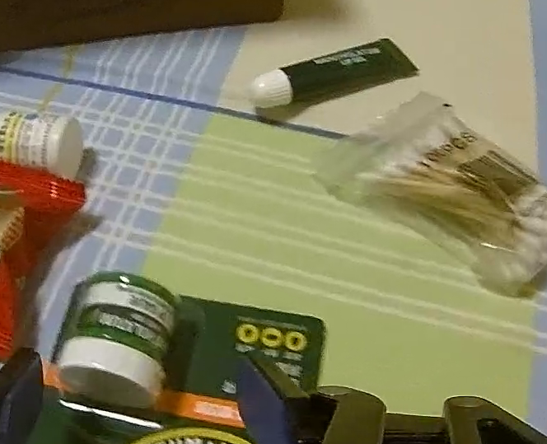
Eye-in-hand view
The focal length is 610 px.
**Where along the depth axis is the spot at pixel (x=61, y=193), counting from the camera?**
0.213 meters

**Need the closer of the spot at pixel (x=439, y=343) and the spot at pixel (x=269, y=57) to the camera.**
The spot at pixel (x=439, y=343)

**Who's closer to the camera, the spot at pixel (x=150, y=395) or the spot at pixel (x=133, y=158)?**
The spot at pixel (x=150, y=395)

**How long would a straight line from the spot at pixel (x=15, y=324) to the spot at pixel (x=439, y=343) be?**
0.148 meters

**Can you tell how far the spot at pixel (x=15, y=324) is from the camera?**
0.198 meters

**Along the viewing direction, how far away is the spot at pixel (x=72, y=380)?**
0.174 meters

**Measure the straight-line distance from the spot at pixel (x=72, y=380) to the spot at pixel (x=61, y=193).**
0.072 meters

